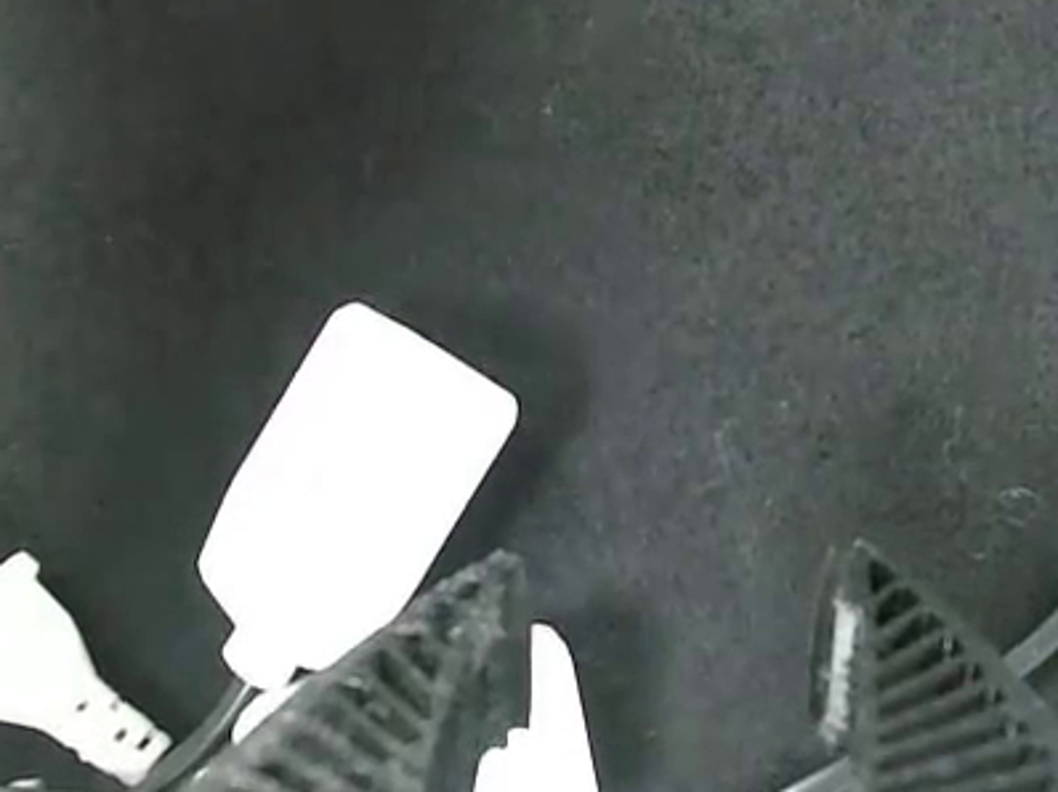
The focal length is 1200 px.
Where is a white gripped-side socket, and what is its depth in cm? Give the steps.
Location: (373, 455)
Opposite edges: (239, 673), (438, 345)
Apparent size = √((438 − 239)² + (673 − 345)²) = 384 px
Real size ≈ 5.6 cm
Depth = focal length × real size / apparent size = 1200 × 5.6 / 384 = 17.5 cm
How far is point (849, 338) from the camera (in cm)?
19.5
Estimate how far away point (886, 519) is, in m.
0.193
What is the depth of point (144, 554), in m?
0.194
